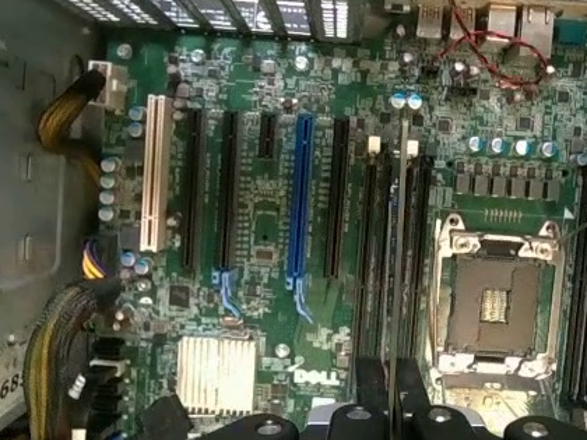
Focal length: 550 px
which of the surface at (453, 411) and the surface at (542, 287) does the camera see from farther away
Reply in plain English.
the surface at (542, 287)

Report the point-to-point distance between the surface at (542, 287) and the surface at (127, 383). Use centimetres. Reply in plain English.
~25.0 centimeters

Ranking the surface at (127, 383) and the surface at (20, 396) by distance from the camera, which comes out farther? Reply in plain English.
The surface at (127, 383), by depth.

Depth of the surface at (371, 10) from the viewer (centimetres)? Reply in plain English.
Estimated at 29.4 centimeters.

Is the surface at (270, 138) less than 20 centimeters out from the lens? Answer yes or no.
no

Can you tell if the surface at (120, 389) is more than 20 centimeters away from the camera? Answer yes or no.
yes

